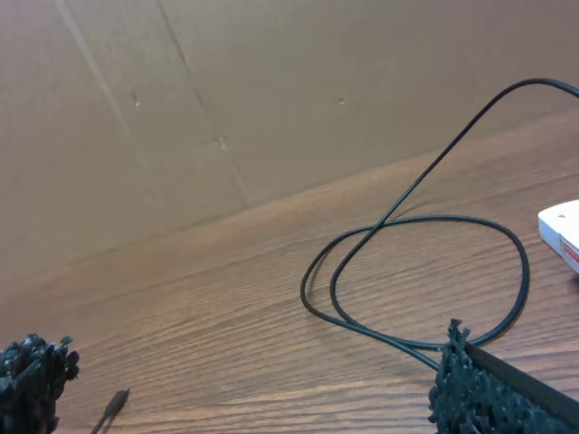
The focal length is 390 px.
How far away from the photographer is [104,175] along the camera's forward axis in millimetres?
647

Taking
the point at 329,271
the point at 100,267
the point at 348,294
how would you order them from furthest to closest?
the point at 100,267, the point at 329,271, the point at 348,294

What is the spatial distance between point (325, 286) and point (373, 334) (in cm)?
9.2

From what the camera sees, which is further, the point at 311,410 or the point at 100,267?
the point at 100,267

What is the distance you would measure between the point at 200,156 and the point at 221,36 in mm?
182

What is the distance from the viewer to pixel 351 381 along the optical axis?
30.2 cm

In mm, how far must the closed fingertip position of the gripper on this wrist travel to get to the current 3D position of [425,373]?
234

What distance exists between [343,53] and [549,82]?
0.844 ft

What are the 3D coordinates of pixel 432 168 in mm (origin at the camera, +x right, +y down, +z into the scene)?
(193, -67, 552)

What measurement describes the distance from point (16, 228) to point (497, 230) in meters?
0.788

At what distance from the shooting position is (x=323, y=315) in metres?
0.367

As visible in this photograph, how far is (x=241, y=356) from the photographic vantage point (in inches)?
14.31

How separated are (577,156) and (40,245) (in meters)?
0.851

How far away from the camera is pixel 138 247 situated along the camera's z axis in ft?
2.233

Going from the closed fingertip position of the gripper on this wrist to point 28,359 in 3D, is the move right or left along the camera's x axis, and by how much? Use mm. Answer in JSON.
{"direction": "left", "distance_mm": 45}

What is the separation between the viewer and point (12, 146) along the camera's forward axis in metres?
0.631

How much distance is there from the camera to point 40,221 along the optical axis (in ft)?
2.279

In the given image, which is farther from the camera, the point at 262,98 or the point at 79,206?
the point at 79,206

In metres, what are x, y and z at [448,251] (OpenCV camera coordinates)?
(0.153, 0.033, 0.395)

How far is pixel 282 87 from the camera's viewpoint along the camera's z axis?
1.881ft

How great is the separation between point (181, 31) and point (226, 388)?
1.555 ft

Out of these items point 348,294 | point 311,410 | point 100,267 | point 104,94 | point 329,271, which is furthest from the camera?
point 100,267

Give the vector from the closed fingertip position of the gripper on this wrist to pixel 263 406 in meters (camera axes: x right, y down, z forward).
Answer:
(-0.012, 0.115, 0.213)

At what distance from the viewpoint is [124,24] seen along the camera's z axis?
542 mm

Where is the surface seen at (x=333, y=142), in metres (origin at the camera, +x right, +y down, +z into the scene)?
(0.066, -0.113, 0.607)

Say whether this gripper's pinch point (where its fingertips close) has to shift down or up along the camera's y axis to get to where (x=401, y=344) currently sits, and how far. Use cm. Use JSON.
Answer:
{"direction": "down", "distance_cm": 6.4}

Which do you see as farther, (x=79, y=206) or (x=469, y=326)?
(x=79, y=206)
